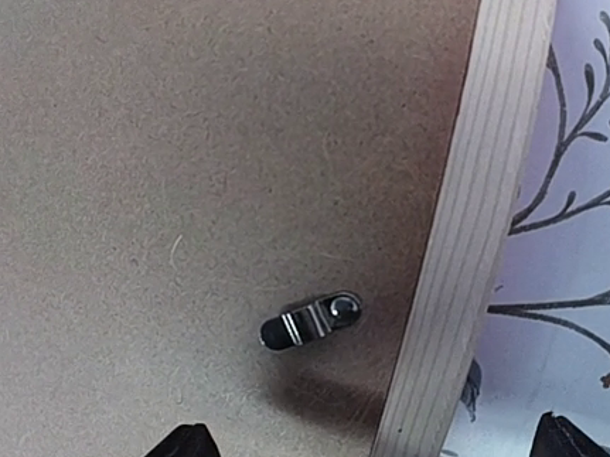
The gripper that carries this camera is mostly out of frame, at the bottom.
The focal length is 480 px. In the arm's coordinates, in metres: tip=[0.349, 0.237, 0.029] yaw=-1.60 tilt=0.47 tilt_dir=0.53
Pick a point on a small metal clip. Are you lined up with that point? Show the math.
Small metal clip: pixel (307, 323)
Where the gripper would land: (383, 427)
Offset right in the picture ≈ -0.019 m
Offset up in the picture ≈ 0.024 m
Picture right, in the arm's axes = (cos(yaw), sin(yaw)) = (cos(-1.60), sin(-1.60)) = (-0.029, -1.000)
Picture up, in the arm's axes = (-sin(yaw), cos(yaw)) = (1.000, -0.029)
Move = offset right × picture right + offset up × picture up = -0.019 × (-0.029, -1.000) + 0.024 × (1.000, -0.029) = (0.025, 0.018) m
New position = tip + move = (0.349, 0.237) + (0.025, 0.018) = (0.374, 0.255) m
Length of the move = √(0.025² + 0.018²) = 0.031 m
Lined up (within 0.02 m)? 0.031 ≥ 0.02, so no
